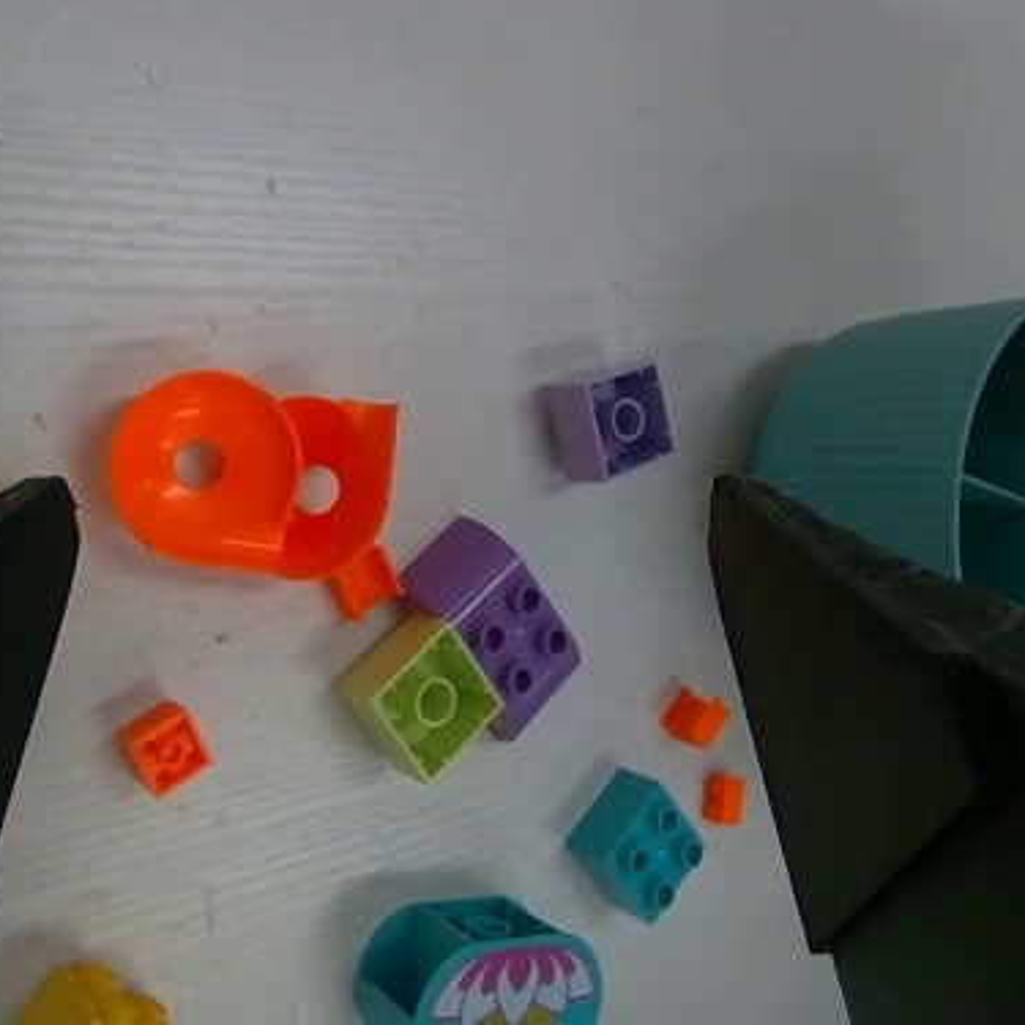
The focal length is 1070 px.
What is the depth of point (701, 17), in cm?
39.0
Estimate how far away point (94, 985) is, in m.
0.248
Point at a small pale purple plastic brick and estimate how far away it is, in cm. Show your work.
Position in the image: (468, 575)
Opposite edges: (438, 536), (546, 704)
Apparent size = sqrt((546 - 438)^2 + (704 - 536)^2) = 200 px
Physical size: about 6.0 cm
Distance from the camera = focal length * physical size / apparent size = 1070 * 6.0 / 200 = 32.1 cm
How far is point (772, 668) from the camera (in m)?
0.124
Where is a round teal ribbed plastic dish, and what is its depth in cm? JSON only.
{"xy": [1004, 444], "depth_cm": 35.8}
